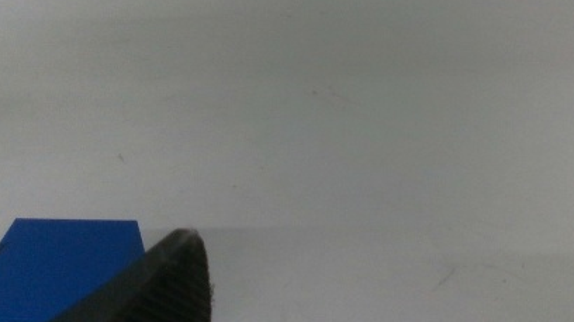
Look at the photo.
The lateral correction needed for the blue cube @ [44, 280] is to the left.
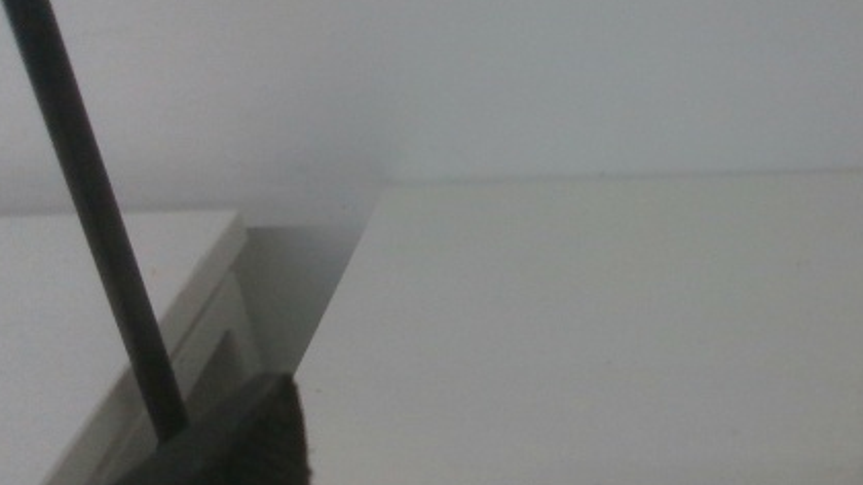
The lateral correction needed for the thin dark rod @ [68, 130] is to the left.
